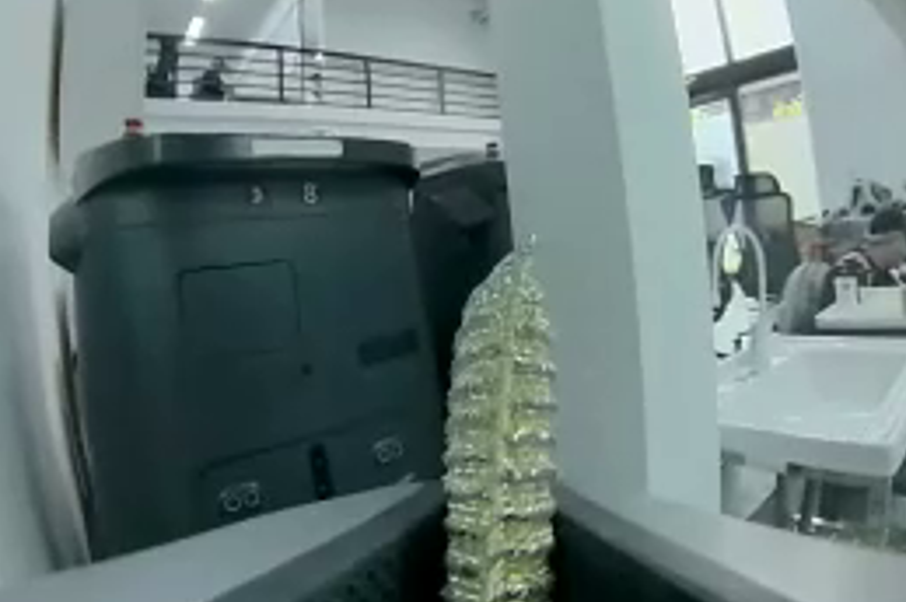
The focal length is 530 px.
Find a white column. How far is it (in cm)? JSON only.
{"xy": [599, 152], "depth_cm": 74.5}
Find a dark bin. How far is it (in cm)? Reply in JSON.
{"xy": [250, 306], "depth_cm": 68.8}
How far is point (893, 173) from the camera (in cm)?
427.1
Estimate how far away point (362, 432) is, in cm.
77.2
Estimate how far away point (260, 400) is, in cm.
68.0
